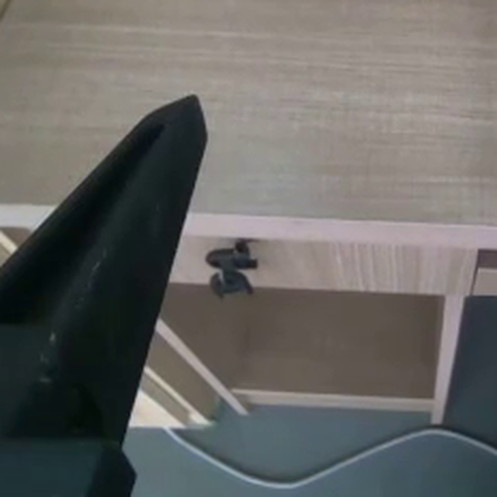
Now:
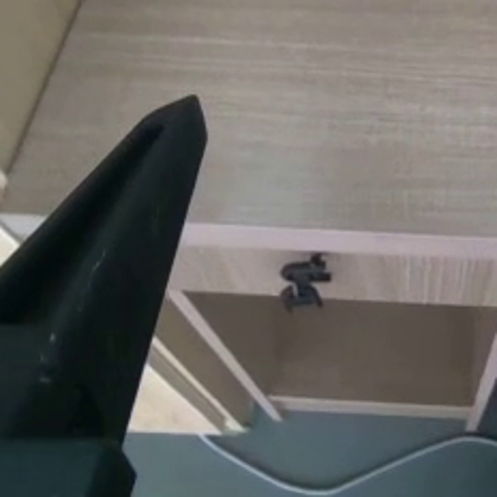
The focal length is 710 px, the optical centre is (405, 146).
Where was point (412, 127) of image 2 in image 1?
[336, 114]
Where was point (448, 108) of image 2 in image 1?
[373, 95]
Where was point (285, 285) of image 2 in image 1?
[213, 273]
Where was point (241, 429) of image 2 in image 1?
[206, 423]
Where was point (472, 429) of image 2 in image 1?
[437, 422]
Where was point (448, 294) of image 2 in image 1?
[383, 282]
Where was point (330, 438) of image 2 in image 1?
[296, 431]
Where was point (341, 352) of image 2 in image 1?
[305, 345]
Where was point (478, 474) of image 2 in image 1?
[443, 466]
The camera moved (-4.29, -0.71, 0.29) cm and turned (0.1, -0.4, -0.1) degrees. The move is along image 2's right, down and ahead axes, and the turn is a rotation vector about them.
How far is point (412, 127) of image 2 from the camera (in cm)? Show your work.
Same point in image 1: (336, 114)
Lens distortion: small
Corrected for the turn = (336, 114) rotated by (-0.1, 0.4, 0.1) degrees = (341, 115)
Parallax in x = 341 - 412 = -71 px
Pixels from centre = 341 - 405 = -64 px
Depth = (focal length × move right - pixels from centre × move ahead) / parallax = (710 × (-4.29) - (-64) × 0.29) / (-71) = (-3045.9 - (-18.56)) / (-71) = -3027.34 / (-71) = 42.6 cm
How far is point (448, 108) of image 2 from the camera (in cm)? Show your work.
Same point in image 1: (373, 95)
Lens distortion: small
Corrected for the turn = (373, 95) rotated by (-0.1, 0.4, 0.1) degrees = (378, 96)
Parallax in x = 378 - 448 = -70 px
Pixels from centre = 378 - 405 = -27 px
Depth = (focal length × move right - pixels from centre × move ahead) / parallax = (710 × (-4.29) - (-27) × 0.29) / (-70) = (-3045.9 - (-7.83)) / (-70) = -3038.07 / (-70) = 43.4 cm
